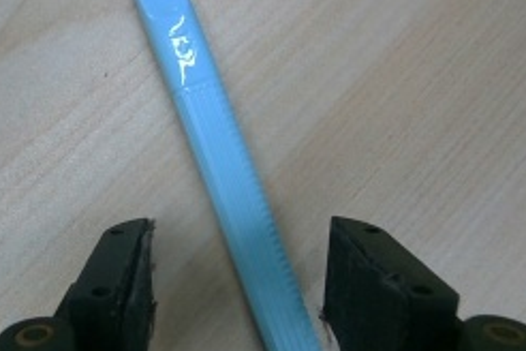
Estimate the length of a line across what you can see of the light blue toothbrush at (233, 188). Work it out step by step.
True span ≈ 1.2 cm
Edge pixels: (210, 197), (258, 179)
Span in the image = sqrt((258 - 210)^2 + (197 - 179)^2) = 51 px
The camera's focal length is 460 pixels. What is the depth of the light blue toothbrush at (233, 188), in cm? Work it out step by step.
Distance = focal length * true span / span in the image = 460 * 1.2 / 51 = 10.8 cm
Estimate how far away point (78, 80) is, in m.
0.111
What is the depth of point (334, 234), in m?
0.094
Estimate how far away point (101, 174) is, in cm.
11.2
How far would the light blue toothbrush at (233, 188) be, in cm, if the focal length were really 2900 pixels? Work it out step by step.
Distance = focal length * true span / span in the image = 2900 * 1.2 / 51 = 68.2 cm
